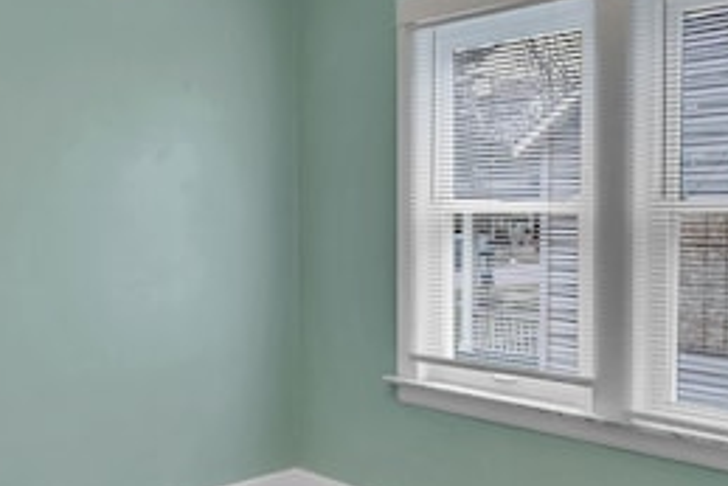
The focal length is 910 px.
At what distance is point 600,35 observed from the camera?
10.2 feet

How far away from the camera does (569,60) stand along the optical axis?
328cm

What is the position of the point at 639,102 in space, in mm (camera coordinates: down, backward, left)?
(-427, -3067, -821)

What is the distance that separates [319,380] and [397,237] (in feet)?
2.56

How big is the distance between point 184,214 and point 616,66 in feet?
5.36

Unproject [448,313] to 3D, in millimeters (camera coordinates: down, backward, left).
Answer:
(279, -3654, -307)

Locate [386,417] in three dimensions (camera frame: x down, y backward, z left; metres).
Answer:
(0.72, -3.77, -0.08)

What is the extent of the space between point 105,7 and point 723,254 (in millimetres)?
2224

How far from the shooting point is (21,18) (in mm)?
3035

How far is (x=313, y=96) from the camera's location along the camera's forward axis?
4033 millimetres

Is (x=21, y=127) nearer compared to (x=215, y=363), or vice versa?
(x=21, y=127)

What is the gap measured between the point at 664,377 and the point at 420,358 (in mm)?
920

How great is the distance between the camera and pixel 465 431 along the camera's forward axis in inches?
138

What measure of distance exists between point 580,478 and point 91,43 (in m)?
2.30

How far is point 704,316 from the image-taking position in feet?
9.79

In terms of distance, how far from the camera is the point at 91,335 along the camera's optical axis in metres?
3.27

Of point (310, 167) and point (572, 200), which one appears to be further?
point (310, 167)

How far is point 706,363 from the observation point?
2.98 metres

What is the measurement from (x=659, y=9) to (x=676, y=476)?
1.43 meters

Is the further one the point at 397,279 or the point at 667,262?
the point at 397,279

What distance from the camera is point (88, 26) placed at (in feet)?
10.7
